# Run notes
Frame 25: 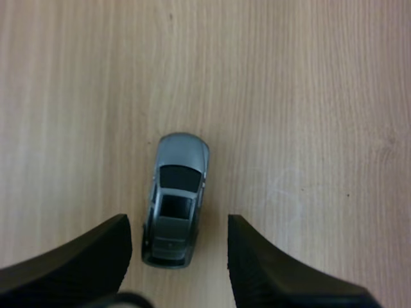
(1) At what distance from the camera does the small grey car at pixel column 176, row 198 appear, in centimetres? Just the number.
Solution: 11.8
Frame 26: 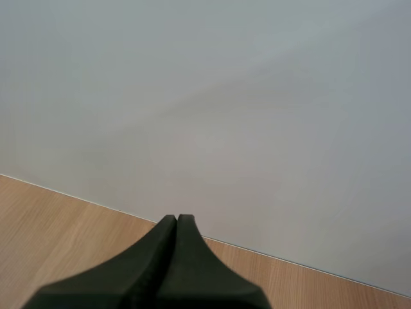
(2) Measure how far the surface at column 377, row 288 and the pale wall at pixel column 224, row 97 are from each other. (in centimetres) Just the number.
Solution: 40.5
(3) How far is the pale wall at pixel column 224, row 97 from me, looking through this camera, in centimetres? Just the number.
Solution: 23.9
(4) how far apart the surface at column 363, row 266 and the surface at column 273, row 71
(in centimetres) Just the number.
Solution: 33.0
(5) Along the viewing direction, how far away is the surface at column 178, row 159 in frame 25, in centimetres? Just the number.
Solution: 12.2
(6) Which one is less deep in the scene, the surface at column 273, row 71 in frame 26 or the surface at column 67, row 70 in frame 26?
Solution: surface at column 273, row 71 in frame 26
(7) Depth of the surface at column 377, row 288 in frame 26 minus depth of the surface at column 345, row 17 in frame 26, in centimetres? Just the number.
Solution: 22.6
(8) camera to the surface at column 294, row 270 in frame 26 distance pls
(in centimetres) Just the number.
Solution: 41.2
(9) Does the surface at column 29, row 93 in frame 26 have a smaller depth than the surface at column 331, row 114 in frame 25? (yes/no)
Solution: No
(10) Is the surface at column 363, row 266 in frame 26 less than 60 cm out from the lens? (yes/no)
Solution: Yes
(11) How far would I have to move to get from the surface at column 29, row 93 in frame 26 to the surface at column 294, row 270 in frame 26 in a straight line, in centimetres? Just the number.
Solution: 46.4
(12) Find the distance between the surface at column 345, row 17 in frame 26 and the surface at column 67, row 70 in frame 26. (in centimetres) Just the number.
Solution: 26.1
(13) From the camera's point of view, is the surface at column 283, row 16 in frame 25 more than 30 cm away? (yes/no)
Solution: No
